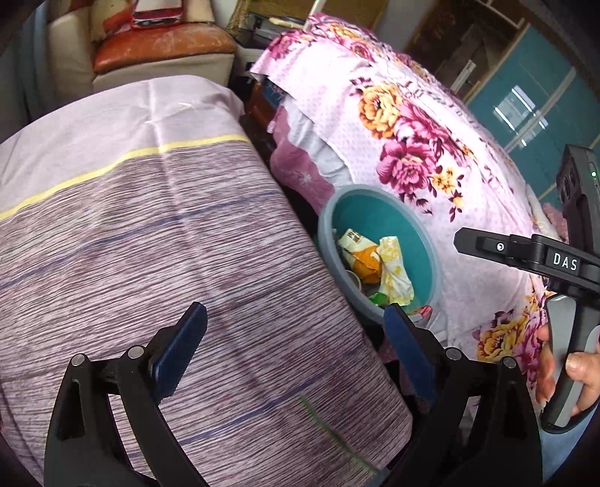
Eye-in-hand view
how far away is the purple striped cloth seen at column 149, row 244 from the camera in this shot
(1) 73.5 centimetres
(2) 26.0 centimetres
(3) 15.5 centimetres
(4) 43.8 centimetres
3
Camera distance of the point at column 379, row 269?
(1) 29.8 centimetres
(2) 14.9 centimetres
1
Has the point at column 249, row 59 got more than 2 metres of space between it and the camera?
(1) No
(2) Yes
1
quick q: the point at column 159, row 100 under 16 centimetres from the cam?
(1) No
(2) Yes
1
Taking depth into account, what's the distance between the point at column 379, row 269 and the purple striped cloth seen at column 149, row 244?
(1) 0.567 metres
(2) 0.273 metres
2
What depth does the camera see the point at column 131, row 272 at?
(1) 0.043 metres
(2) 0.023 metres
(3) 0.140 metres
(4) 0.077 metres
3
